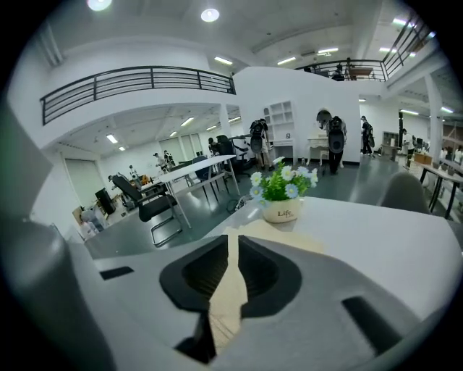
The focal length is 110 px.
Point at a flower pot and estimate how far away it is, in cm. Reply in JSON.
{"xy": [281, 211], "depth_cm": 30.3}
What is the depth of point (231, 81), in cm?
359.6
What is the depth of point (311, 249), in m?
0.21
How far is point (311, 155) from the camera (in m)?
2.90
